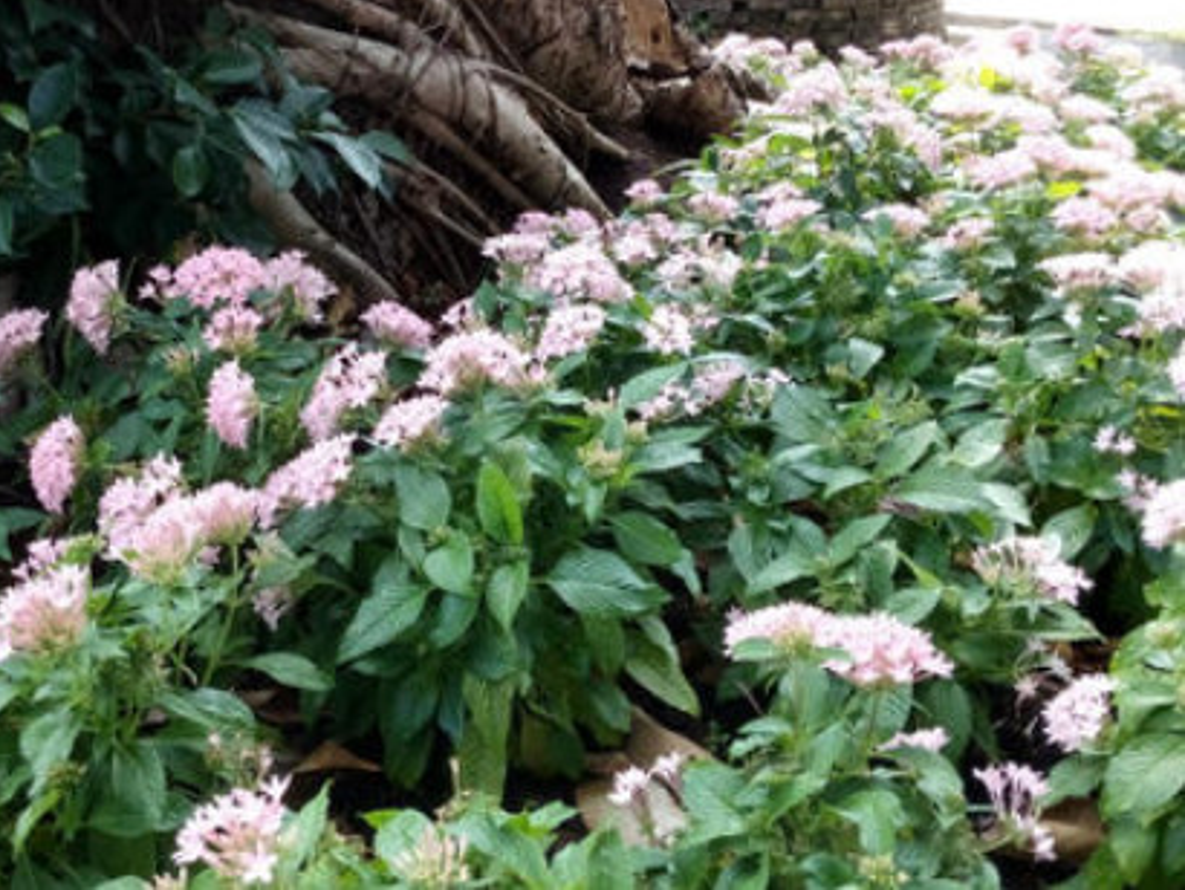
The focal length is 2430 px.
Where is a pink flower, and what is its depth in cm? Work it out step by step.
Location: (183, 533)
Opposite edges: (114, 559), (258, 498)
Apparent span = √((258 - 114)² + (559 - 498)²) = 156 px
True span ≈ 8.7 cm
Depth = focal length · true span / apparent span = 2430 · 8.7 / 156 = 135.5 cm
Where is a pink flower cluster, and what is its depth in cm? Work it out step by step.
Location: (851, 640)
Opposite edges: (732, 619), (952, 666)
Apparent span = √((952 - 732)² + (666 - 619)²) = 225 px
True span ≈ 12.0 cm
Depth = focal length · true span / apparent span = 2430 · 12.0 / 225 = 129.6 cm
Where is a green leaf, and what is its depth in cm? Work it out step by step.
Location: (599, 585)
Opposite edges: (550, 570), (654, 602)
Apparent span = √((654 - 550)² + (602 - 570)²) = 109 px
True span ≈ 6.4 cm
Depth = focal length · true span / apparent span = 2430 · 6.4 / 109 = 142.7 cm
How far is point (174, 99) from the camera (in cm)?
181.5
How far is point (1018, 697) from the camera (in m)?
1.479
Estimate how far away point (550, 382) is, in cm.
155.2
